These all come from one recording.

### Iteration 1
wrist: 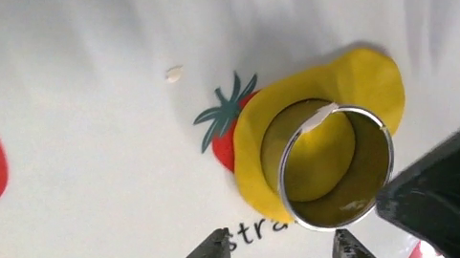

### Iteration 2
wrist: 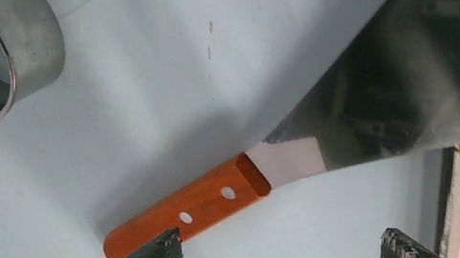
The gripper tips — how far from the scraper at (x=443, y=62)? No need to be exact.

8cm

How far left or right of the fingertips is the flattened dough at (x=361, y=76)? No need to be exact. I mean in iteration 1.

4cm to the right

